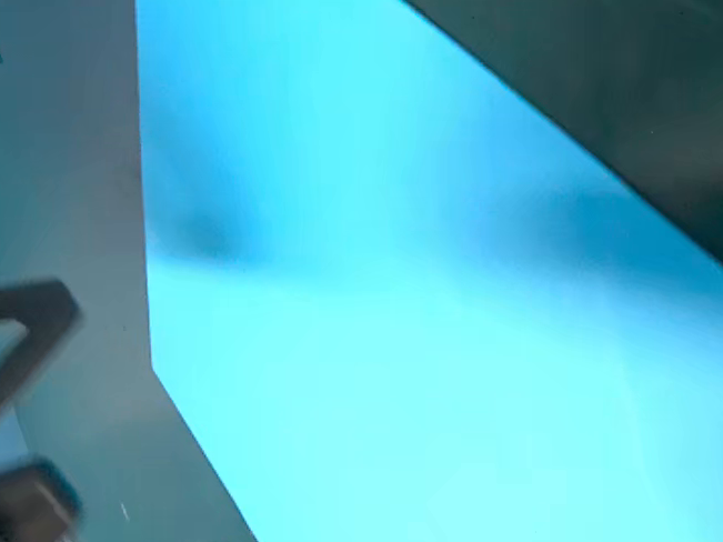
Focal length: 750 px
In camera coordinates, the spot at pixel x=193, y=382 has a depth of 26.1cm.
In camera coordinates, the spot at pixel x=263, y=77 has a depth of 15.3cm.
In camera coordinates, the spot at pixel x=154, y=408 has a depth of 31.3cm.
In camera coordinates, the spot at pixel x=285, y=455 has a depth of 21.5cm.
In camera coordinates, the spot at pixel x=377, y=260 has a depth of 14.1cm.
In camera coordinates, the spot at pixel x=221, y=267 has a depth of 20.6cm.
